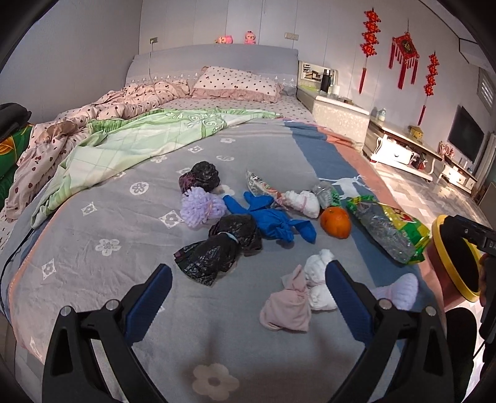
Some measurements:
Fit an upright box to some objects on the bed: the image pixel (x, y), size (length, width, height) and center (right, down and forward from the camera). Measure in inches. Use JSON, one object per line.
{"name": "pink cloth bundle", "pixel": [289, 308], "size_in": [3.0, 2.0, 1.8], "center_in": [2.0, 4.2, 7.2]}
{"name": "black plastic bag", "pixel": [202, 261], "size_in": [4.5, 2.4, 1.2], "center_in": [-1.4, 2.4, 9.6]}

